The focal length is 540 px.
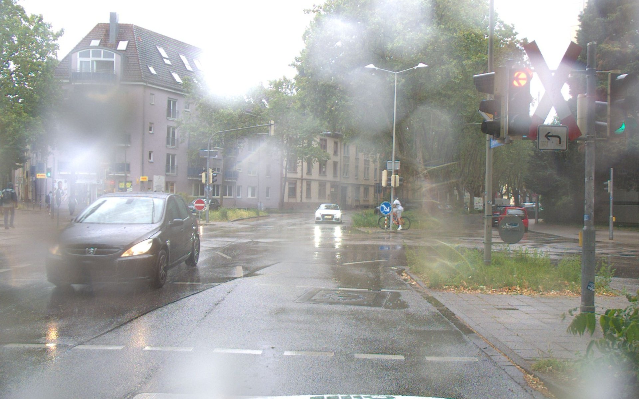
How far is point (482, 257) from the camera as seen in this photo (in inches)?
467

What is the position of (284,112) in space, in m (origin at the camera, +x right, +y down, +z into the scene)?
(-4.74, -9.45, 63.68)

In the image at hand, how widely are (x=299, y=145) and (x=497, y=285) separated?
59.8m

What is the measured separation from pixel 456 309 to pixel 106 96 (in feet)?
176

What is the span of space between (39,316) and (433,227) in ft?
87.1

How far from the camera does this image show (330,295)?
329 inches

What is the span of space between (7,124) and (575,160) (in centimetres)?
3878

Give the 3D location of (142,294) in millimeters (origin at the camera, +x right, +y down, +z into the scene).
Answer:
(-2792, 1441, 8239)

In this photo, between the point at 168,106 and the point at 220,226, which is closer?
the point at 220,226

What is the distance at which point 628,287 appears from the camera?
30.5 ft

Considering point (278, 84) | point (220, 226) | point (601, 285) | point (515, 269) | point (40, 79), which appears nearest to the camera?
point (601, 285)

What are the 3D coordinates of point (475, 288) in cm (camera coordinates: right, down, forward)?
(259, 152, 922)

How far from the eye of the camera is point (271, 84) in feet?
215

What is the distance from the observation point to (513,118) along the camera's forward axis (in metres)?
7.06

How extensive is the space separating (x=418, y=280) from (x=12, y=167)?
5948cm

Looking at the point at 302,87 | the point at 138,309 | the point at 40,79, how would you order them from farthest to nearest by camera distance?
the point at 40,79 → the point at 302,87 → the point at 138,309

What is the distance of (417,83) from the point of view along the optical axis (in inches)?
1576

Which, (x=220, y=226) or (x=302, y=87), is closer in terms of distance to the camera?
(x=220, y=226)

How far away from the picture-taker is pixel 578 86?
34.8 meters

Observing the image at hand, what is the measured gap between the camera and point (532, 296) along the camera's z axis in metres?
8.69

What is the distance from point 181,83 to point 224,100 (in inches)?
245

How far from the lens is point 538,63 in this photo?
6999 millimetres

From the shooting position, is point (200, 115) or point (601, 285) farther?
point (200, 115)
